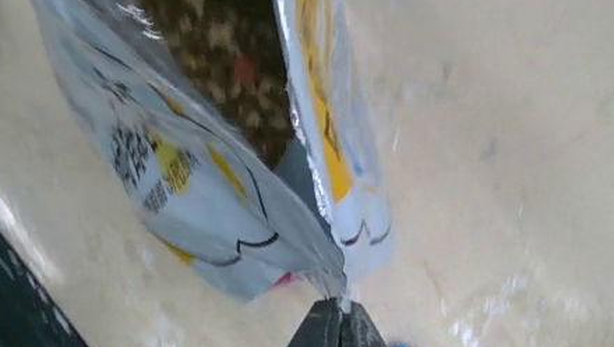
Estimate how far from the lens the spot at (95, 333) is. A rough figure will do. 45 cm.
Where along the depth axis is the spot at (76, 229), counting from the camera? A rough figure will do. 46 cm.
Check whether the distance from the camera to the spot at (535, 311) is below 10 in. No.
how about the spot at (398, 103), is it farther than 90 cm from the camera No.
